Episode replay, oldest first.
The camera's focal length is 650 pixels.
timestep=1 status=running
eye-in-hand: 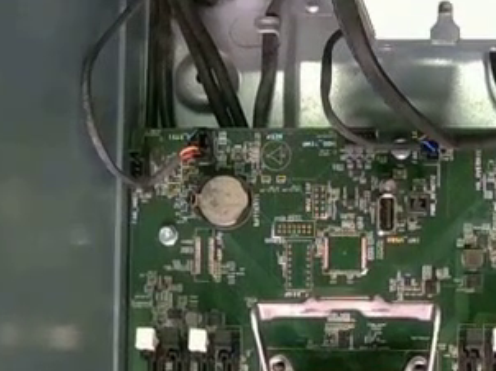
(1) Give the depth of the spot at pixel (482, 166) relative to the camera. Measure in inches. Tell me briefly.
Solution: I'd say 9.9 inches.
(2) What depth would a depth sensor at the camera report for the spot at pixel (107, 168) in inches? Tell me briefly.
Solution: 10.3 inches.
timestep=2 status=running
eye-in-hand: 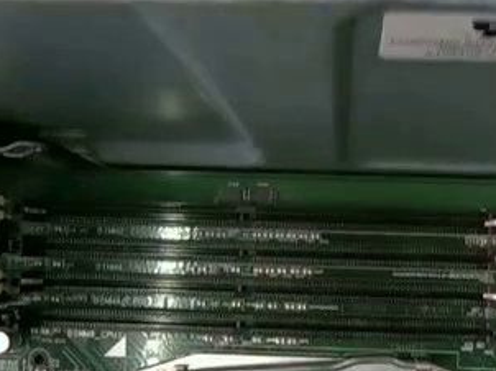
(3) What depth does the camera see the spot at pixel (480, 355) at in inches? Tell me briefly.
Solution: The camera is 7.0 inches from the spot at pixel (480, 355).
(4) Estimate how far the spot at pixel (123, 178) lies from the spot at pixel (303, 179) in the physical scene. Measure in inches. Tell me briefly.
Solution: About 2.1 inches apart.
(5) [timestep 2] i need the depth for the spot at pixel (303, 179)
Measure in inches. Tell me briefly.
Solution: It's about 7.4 inches away.
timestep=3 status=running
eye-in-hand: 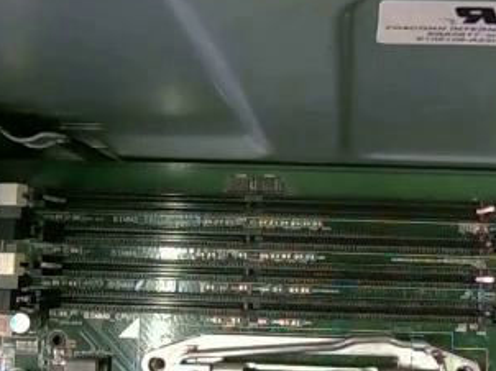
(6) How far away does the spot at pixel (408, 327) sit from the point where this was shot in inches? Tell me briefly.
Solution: That's 7.5 inches.
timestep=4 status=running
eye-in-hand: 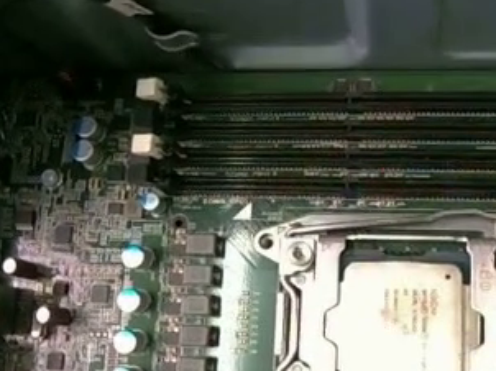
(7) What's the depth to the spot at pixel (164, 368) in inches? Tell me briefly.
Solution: Maybe 8.7 inches.
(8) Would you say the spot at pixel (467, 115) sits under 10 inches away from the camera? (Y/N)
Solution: Y
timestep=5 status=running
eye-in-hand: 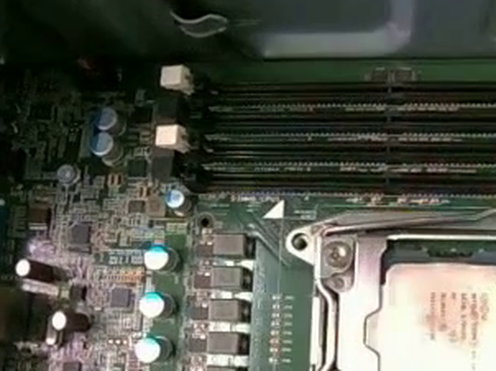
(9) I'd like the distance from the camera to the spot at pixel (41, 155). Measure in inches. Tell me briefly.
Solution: Roughly 9.3 inches.
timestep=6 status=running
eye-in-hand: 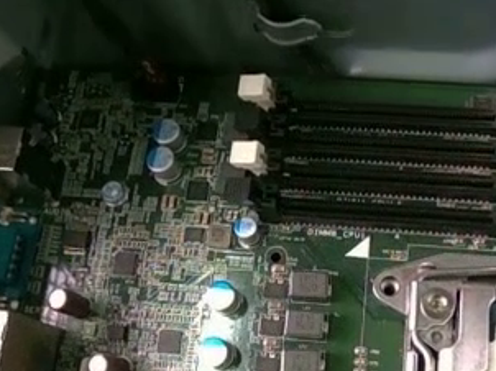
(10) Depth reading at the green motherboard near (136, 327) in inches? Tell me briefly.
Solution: Maybe 7.2 inches.
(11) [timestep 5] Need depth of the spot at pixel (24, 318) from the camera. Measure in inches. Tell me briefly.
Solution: I'd estimate 8.6 inches.
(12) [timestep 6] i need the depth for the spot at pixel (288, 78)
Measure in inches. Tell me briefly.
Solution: Depth: 7.9 inches.
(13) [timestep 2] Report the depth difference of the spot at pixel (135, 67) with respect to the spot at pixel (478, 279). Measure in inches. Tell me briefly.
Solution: Looks like -2.6 inches.
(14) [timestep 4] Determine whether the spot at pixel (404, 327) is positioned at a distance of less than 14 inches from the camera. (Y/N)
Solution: Y
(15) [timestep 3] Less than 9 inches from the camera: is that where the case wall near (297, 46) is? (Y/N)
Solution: Y
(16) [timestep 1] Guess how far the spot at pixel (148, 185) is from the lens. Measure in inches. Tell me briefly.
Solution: 10.3 inches, roughly.
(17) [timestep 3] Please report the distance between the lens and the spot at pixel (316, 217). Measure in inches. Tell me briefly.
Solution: It's about 7.8 inches away.
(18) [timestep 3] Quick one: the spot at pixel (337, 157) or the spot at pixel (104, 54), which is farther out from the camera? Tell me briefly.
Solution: Looks like the spot at pixel (337, 157).
